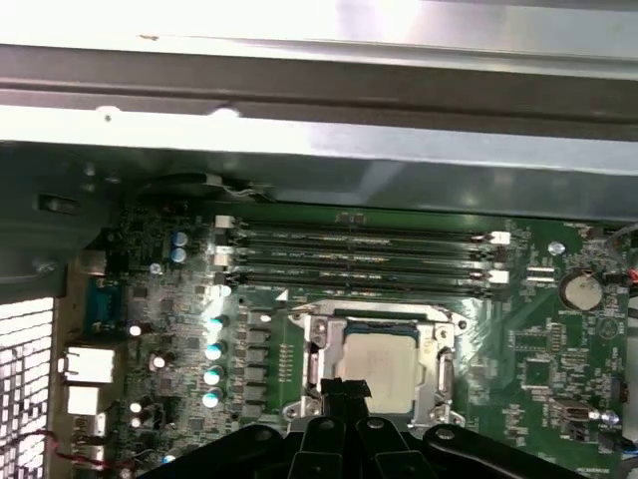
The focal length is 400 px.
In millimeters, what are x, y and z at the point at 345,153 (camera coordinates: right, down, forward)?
(5, -18, 77)

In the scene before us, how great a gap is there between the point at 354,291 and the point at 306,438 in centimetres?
12.3

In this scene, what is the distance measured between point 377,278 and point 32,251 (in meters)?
0.16

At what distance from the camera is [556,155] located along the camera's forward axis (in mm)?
77

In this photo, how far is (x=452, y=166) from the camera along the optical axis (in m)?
0.08

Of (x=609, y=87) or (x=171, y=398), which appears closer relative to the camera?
(x=609, y=87)

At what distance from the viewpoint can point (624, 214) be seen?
0.658ft

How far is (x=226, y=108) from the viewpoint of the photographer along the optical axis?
0.08 m

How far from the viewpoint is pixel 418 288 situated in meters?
0.22

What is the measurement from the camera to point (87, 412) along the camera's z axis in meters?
0.20

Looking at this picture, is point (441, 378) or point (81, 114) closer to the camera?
point (81, 114)

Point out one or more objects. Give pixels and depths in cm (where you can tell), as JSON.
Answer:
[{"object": "cpu cover", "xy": [320, 355], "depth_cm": 21.7}, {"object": "grey case wall", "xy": [300, 169]}, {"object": "coin battery", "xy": [578, 291], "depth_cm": 21.8}]

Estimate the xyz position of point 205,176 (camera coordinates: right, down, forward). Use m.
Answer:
(-0.051, -0.031, 0.178)

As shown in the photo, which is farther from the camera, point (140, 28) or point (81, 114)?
point (140, 28)

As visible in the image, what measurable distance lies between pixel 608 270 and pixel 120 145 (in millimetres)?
256

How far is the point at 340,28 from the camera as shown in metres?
0.26

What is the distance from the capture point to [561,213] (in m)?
0.21

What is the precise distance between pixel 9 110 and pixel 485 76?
94 mm
